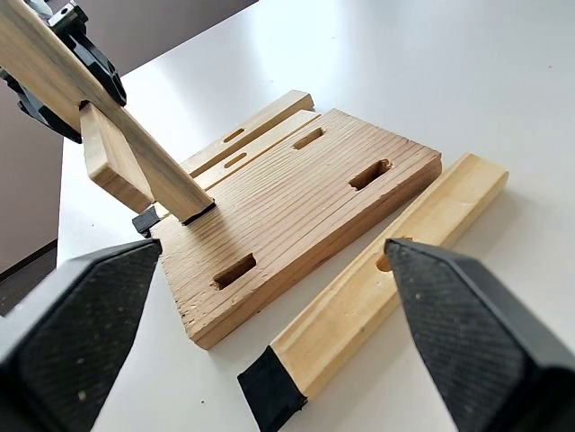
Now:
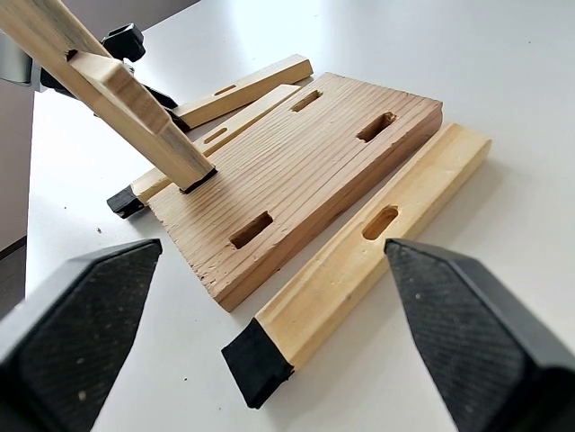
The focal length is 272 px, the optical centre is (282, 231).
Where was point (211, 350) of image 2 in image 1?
[227, 374]
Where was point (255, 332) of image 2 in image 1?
[270, 360]
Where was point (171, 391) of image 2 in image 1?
[188, 413]
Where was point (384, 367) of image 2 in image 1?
[397, 402]
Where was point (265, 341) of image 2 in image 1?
[279, 370]
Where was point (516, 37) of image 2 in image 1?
[535, 62]
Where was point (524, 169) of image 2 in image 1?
[542, 201]
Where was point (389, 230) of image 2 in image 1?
hidden
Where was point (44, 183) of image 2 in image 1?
[73, 199]
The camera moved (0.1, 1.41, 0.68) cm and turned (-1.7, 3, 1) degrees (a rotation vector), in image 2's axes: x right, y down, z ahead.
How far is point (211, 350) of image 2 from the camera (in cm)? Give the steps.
Match in image 1: (227, 374)
Lens distortion: small
Without the rotation = (227, 374) rotated by (1.7, -3, -1) degrees = (215, 367)
Disparity in y = 367 - 350 = 17 px
Pixels from centre = 367 - 231 = 136 px
Depth = (focal length × move down - pixels from centre × move ahead) / disparity = (272 × 1.41 - 136 × 0.68) / 17 = (383.52 - 92.48) / 17 = 291.04 / 17 = 17.1 cm
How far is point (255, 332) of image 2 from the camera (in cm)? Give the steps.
Match in image 1: (270, 360)
Lens distortion: small
Without the rotation = (270, 360) rotated by (1.7, -3, -1) degrees = (258, 351)
Disparity in y = 351 - 332 = 19 px
Pixels from centre = 351 - 231 = 120 px
Depth = (focal length × move down - pixels from centre × move ahead) / disparity = (272 × 1.41 - 120 × 0.68) / 19 = (383.52 - 81.6) / 19 = 301.92 / 19 = 15.9 cm
